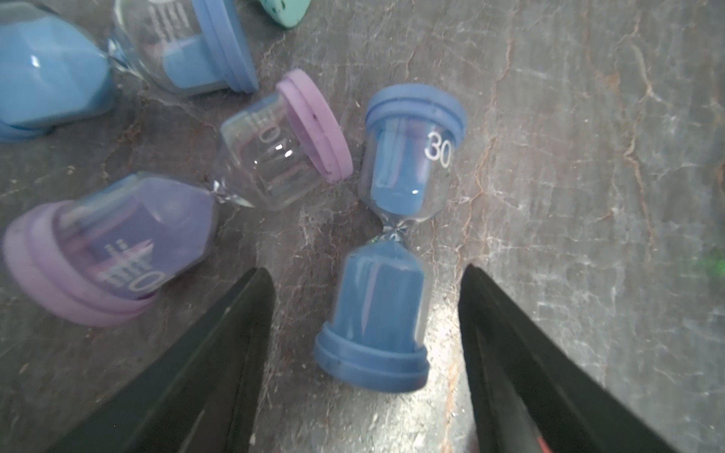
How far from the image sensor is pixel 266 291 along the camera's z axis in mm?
91

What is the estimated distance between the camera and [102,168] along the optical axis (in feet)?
0.377

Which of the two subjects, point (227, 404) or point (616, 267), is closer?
point (227, 404)

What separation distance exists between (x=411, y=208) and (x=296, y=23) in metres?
0.121

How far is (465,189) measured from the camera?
0.143 m

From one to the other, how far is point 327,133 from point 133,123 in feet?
0.331

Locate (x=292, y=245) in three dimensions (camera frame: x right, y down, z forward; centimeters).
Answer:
(-3.6, 1.3, 12.7)

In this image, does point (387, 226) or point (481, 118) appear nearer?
point (387, 226)

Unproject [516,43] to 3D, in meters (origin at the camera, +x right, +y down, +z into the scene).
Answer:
(0.098, -0.105, 0.162)

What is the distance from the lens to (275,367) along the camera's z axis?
113 millimetres

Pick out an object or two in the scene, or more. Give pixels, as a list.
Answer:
- dark blue hourglass (392, 251)

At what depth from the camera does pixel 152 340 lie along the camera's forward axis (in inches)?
4.32

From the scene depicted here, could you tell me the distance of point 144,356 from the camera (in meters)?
0.107

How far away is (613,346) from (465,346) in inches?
4.25

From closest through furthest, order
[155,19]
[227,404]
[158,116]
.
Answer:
[227,404]
[155,19]
[158,116]

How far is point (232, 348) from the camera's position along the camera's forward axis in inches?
2.82

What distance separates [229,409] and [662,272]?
22.4cm

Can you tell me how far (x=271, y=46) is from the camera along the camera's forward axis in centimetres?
14.0
